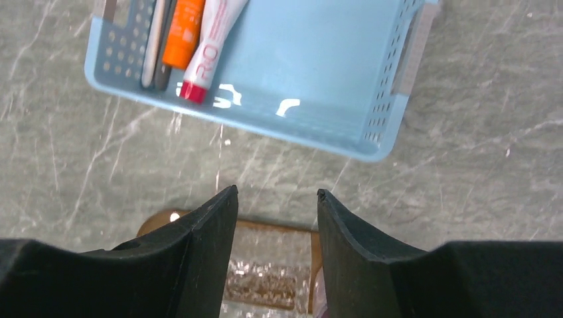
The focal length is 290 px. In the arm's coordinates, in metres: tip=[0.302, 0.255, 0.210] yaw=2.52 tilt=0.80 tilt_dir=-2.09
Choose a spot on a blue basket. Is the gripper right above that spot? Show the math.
Blue basket: at (312, 59)
Spot straight below the gripper: (299, 160)
Offset right in the picture ≈ 0.014 m
Offset up in the picture ≈ 0.116 m
Picture right, in the arm's axes = (cos(yaw), sin(yaw)) = (cos(2.52), sin(2.52)) = (-0.813, 0.582)
Picture up, in the arm's axes = (-sin(yaw), cos(yaw)) = (-0.582, -0.813)
Move = offset right × picture right + offset up × picture up = 0.014 × (-0.813, 0.582) + 0.116 × (-0.582, -0.813) = (-0.079, -0.086) m
New position = tip + move = (0.302, 0.255) + (-0.079, -0.086) = (0.223, 0.169) m
Length of the move = √((-0.079)² + (-0.086)²) = 0.117 m
Lined up (within 0.02 m)? 0.117 ≥ 0.02, so no
